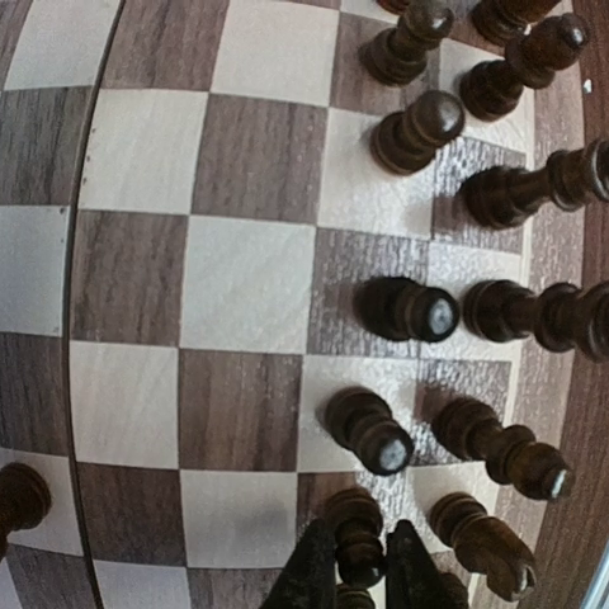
The side-to-side move that centers the gripper on the dark pawn seen at (x=409, y=138) is 0.010 meters to the right.
The depth at the dark pawn seen at (x=409, y=138) is 0.087 meters.
